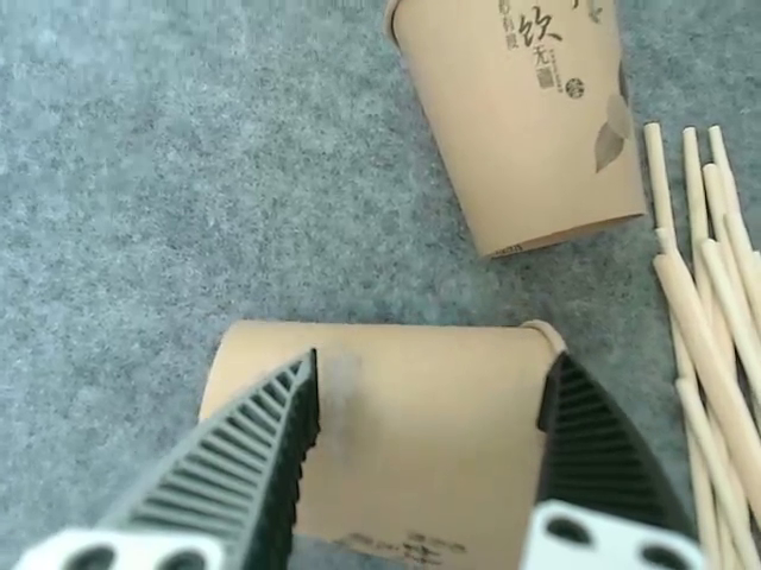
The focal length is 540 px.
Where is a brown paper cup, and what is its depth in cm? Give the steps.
Location: (519, 80)
Opposite edges: (432, 129), (628, 99)
Size in pixels = √((628 − 432)² + (129 − 99)²) = 198 px
True size ≈ 5.4 cm
Distance from the camera = focal length × true size / size in pixels = 540 × 5.4 / 198 = 14.7 cm
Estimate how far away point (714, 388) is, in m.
0.180
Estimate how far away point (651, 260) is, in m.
0.204
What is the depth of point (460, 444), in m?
0.129
